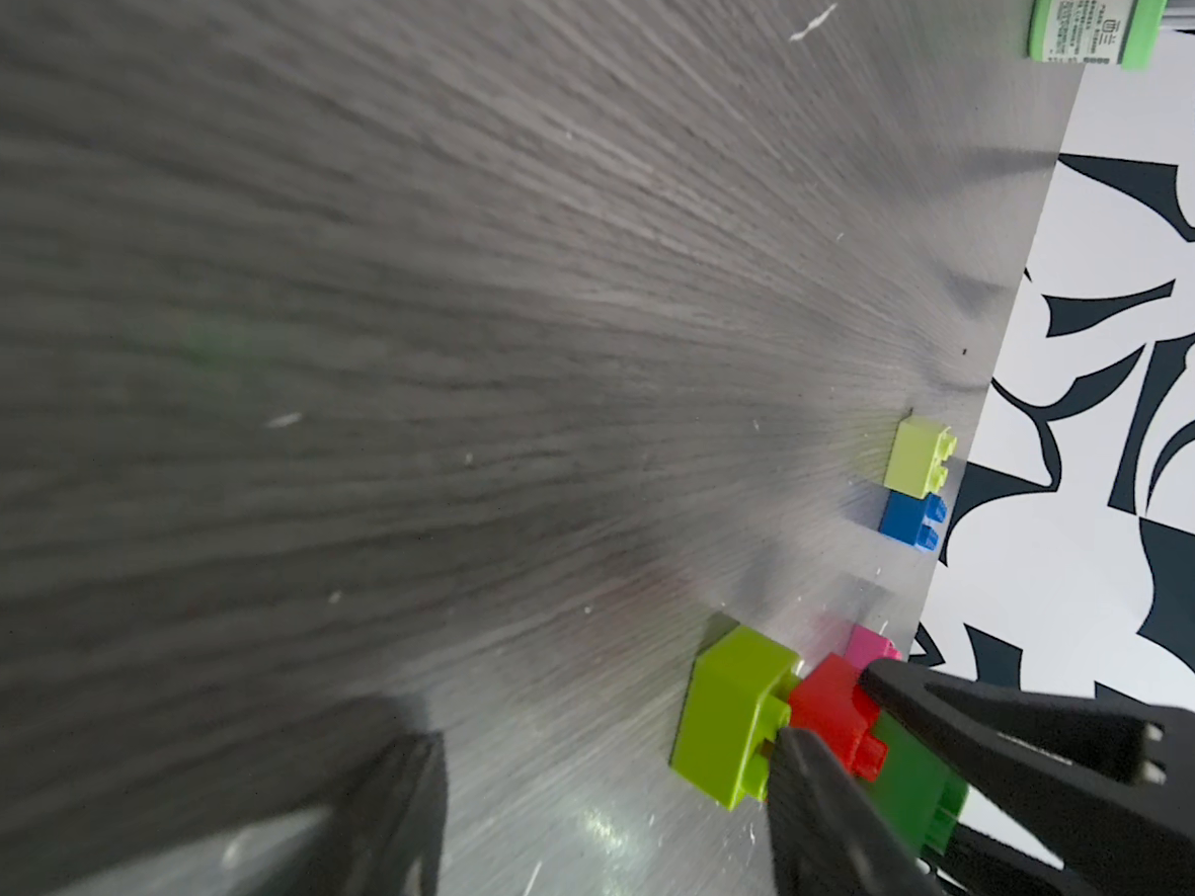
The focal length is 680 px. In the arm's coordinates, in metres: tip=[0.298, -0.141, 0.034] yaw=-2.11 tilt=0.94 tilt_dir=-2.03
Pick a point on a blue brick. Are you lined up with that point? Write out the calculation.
Blue brick: pixel (911, 520)
Where the gripper would land, going straight down: (488, 700)
Gap right in the image ≈ 0.286 m
Gap up in the image ≈ -0.116 m, after correcting for the viewing angle (in raw pixels, the point is above the landing spot)
Image right, in the arm's axes = (cos(yaw), sin(yaw)) = (cos(-2.11), sin(-2.11)) = (-0.513, -0.858)
Image up, in the arm's axes = (-sin(yaw), cos(yaw)) = (0.858, -0.513)
Move = gap right × image right + gap up × image up = 0.286 × (-0.513, -0.858) + (-0.116) × (0.858, -0.513) = (-0.246, -0.186) m
Target = tip + move = (0.298, -0.141) + (-0.246, -0.186) = (0.052, -0.327) m
Length of the move = √((-0.246)² + (-0.186)²) = 0.308 m
Lined up (within 0.02 m)? 0.308 ≥ 0.02, so no
